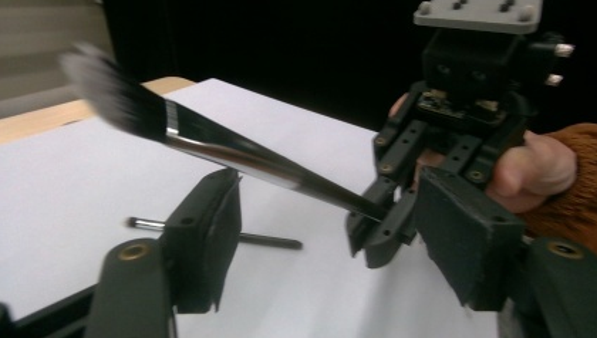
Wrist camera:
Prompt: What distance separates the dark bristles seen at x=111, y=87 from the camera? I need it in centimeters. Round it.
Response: 4 cm.

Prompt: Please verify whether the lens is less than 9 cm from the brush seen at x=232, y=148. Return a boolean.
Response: True

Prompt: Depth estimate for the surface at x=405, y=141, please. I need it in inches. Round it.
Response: 7 in.

